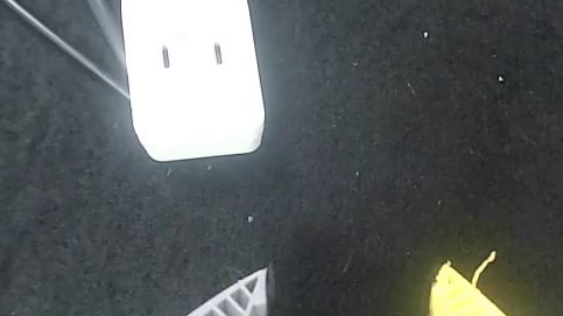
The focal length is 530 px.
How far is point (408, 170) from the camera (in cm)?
15.6
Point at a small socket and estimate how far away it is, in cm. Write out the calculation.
Position in the image: (192, 56)
Endpoints: (125, 55), (253, 40)
Span in pixels = sqrt((253 - 125)^2 + (55 - 40)^2) = 129 px
Physical span ≈ 3.0 cm
Distance = focal length * physical span / span in pixels = 530 * 3.0 / 129 = 12.3 cm
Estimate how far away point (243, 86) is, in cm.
12.7
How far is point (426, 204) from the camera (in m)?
0.157
